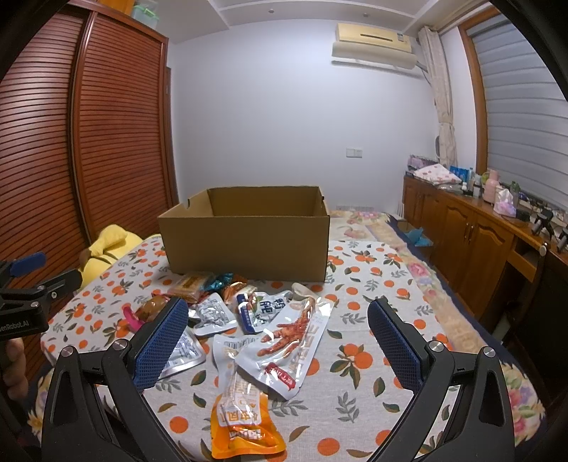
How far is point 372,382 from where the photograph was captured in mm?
186

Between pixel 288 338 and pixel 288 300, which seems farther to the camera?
pixel 288 300

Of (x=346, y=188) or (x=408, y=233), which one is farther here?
(x=346, y=188)

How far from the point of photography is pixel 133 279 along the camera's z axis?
1.251ft

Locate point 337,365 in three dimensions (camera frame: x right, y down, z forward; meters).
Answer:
(0.069, 0.151, 0.216)

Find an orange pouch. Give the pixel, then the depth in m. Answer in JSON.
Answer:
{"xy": [241, 415], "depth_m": 0.146}

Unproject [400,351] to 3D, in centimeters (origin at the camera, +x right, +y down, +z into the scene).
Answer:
(4.8, 4.6, 6.7)

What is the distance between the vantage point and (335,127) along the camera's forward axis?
1916 mm

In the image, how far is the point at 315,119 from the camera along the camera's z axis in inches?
75.06

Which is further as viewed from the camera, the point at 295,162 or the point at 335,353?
the point at 295,162

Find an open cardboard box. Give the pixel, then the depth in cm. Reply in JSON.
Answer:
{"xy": [245, 241], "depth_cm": 35.2}

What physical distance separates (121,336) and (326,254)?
1.156 feet

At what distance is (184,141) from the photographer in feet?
6.863

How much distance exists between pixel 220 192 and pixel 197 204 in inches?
3.24

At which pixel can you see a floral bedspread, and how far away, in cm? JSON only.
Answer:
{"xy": [401, 245], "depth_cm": 105.4}

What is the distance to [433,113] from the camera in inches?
65.54

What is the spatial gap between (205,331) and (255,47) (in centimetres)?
247.7

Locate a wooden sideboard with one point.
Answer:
(472, 234)

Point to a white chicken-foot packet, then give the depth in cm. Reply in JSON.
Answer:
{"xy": [291, 341], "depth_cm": 23.1}

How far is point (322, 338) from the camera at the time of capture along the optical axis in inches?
10.15

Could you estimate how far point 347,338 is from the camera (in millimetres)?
252

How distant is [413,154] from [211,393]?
2514 mm
